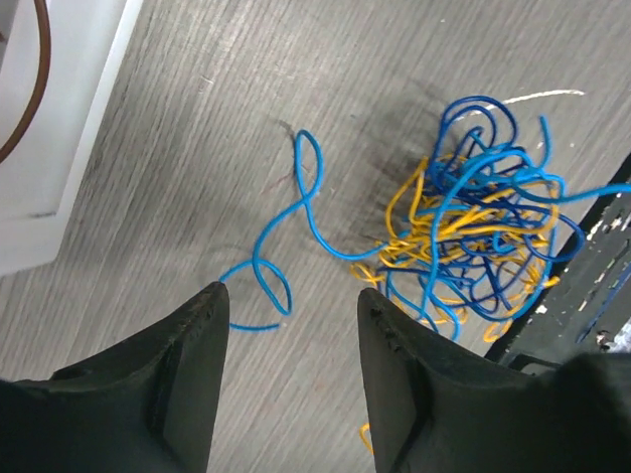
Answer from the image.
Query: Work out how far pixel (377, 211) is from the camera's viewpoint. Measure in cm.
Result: 19.5
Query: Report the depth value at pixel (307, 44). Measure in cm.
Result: 15.1
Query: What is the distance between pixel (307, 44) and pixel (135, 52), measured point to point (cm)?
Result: 5.7
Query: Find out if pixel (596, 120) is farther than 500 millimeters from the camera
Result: No.
